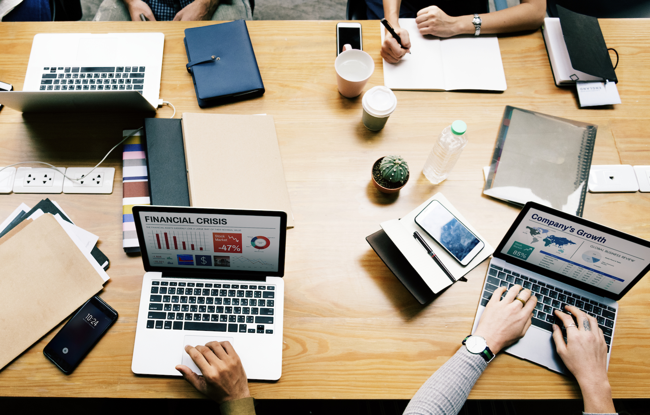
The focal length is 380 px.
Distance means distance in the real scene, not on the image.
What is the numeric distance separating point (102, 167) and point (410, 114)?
3.00ft

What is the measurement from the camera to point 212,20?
5.08 ft

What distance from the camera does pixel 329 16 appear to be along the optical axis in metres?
2.45

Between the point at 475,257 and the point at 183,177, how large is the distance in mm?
787

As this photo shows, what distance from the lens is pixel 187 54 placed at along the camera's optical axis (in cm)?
118

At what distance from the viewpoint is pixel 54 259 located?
938 millimetres

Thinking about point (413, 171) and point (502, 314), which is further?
point (413, 171)

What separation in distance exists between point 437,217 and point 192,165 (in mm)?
657

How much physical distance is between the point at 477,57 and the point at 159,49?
1031mm

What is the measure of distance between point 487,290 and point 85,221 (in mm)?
1072

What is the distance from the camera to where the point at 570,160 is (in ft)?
3.68

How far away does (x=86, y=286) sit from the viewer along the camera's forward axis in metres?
0.93

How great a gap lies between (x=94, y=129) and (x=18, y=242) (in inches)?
14.5

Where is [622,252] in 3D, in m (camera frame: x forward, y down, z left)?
(0.86, 0.10, -0.68)

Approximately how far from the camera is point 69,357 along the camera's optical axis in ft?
2.86

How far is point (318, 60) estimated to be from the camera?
1232mm

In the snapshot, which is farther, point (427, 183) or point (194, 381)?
point (427, 183)

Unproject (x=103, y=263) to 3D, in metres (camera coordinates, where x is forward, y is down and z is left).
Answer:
(0.96, 0.14, 0.56)

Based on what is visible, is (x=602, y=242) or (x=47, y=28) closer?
(x=602, y=242)

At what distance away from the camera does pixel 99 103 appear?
104 cm

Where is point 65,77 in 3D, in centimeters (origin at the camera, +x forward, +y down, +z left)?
(114, -39, 79)
